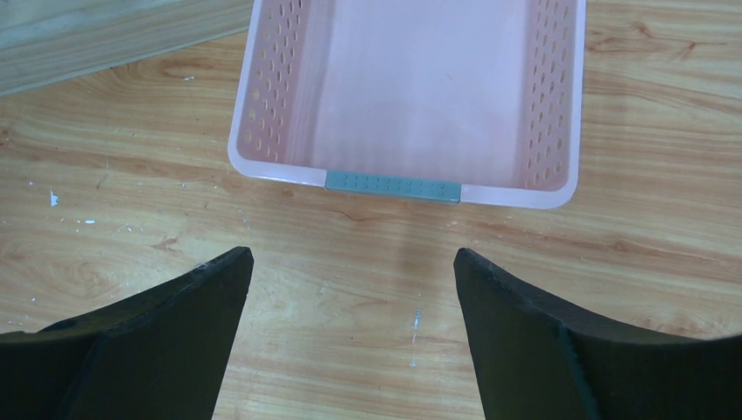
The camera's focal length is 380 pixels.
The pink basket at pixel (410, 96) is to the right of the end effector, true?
yes
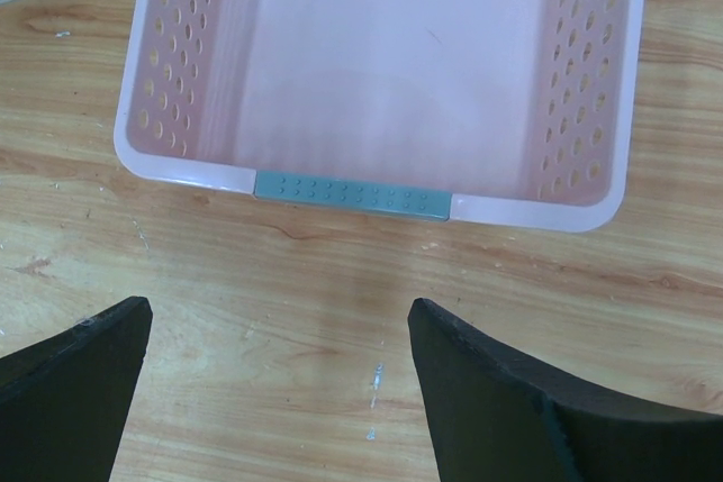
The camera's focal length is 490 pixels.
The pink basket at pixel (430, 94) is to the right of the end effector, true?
yes
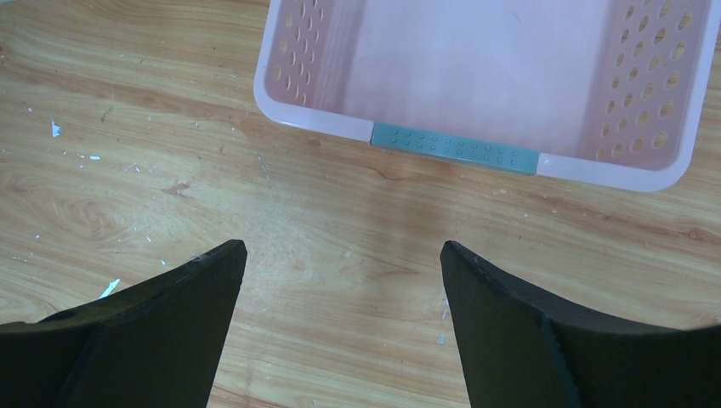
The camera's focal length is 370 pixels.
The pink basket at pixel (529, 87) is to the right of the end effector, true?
yes
